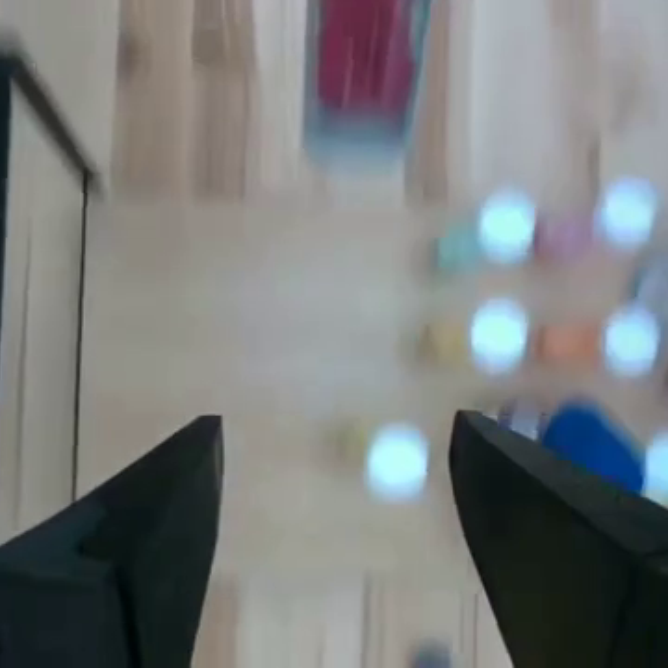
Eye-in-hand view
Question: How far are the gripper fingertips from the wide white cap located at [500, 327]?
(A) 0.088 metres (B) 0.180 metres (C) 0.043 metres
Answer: B

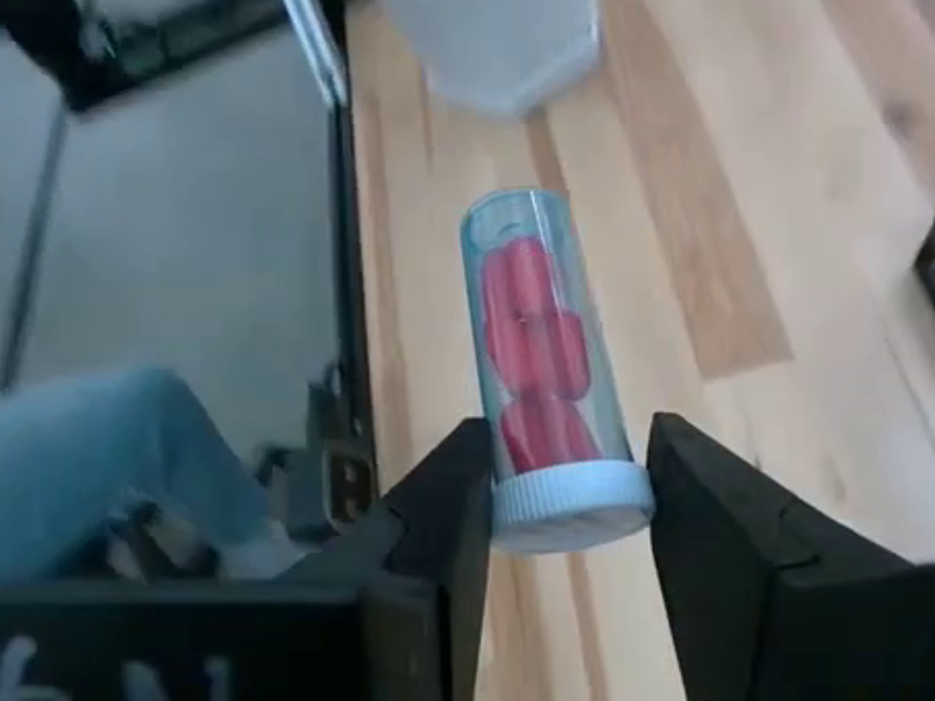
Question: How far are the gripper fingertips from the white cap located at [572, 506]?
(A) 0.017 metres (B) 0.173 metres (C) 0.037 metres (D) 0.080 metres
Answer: A

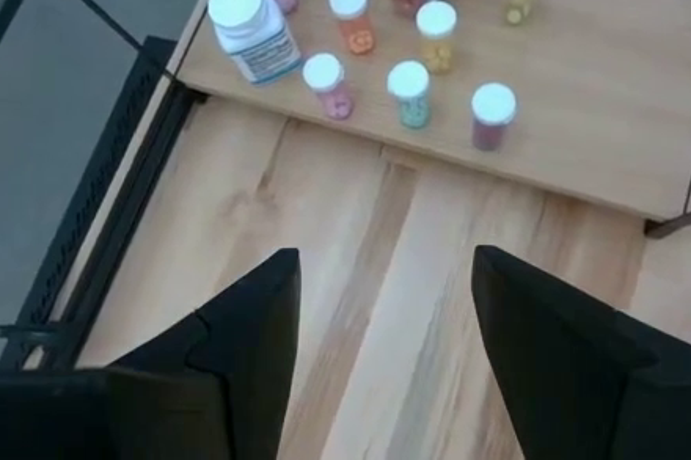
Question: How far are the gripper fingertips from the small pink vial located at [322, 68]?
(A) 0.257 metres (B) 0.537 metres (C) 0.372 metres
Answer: A

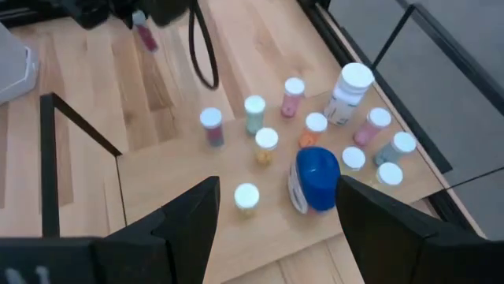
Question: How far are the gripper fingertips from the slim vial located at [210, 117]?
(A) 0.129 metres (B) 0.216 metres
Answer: B

